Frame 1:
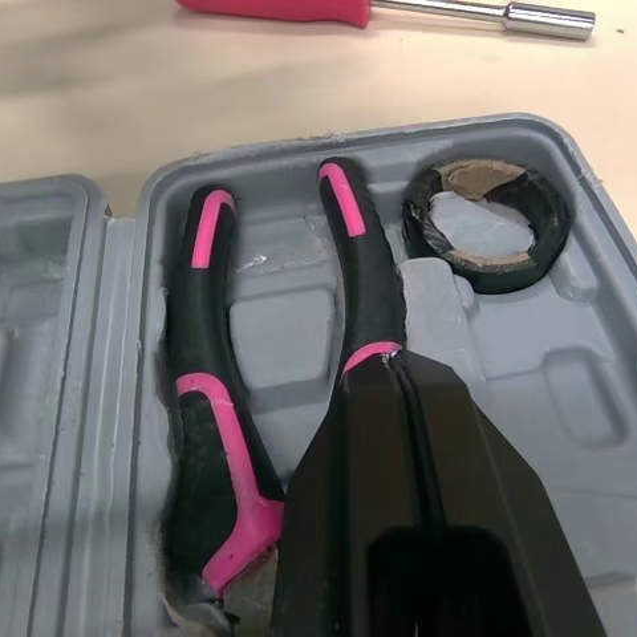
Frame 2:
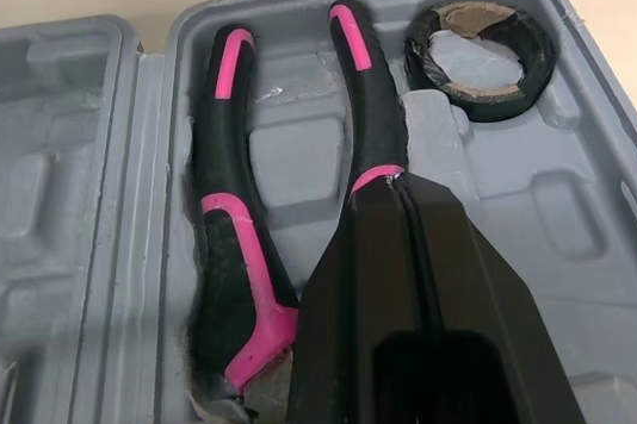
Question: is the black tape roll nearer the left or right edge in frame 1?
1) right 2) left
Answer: 1

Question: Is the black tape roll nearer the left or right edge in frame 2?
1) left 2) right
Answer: 2

